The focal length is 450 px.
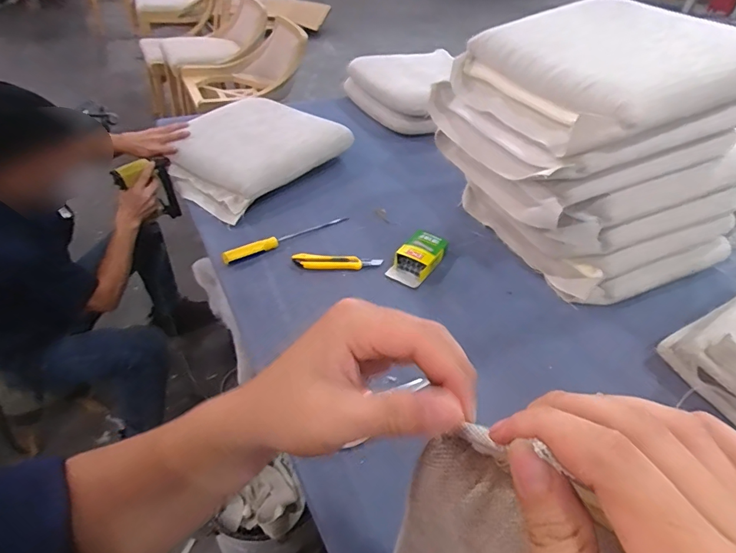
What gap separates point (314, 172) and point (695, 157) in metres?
0.81

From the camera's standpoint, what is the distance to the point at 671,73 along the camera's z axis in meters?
0.72

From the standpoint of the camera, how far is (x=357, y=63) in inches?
64.36

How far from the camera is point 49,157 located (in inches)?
43.56

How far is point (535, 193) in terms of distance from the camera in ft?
2.69

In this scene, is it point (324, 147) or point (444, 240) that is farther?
point (324, 147)

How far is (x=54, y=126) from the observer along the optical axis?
3.352 ft

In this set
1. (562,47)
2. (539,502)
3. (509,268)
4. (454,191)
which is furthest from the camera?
(454,191)

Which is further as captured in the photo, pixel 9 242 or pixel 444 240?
pixel 9 242

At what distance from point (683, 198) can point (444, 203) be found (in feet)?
1.73

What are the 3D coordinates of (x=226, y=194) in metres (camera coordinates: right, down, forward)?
(-0.352, -0.203, 1.128)

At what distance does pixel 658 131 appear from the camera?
70.4cm

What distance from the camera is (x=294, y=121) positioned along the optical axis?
124.6 cm

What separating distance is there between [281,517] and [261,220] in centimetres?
64.5

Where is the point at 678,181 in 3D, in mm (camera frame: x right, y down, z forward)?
(578, -177, 844)

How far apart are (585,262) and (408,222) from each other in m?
0.41

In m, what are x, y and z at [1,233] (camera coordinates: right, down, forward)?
(-0.986, -0.115, 1.216)

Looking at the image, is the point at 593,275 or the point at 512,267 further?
the point at 512,267

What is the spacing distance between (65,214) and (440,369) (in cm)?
133.7

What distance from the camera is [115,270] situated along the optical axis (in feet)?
4.11

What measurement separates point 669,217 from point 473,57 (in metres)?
0.51

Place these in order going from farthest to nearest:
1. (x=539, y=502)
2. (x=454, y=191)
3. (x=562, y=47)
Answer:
(x=454, y=191) > (x=562, y=47) > (x=539, y=502)

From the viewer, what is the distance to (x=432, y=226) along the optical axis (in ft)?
3.62
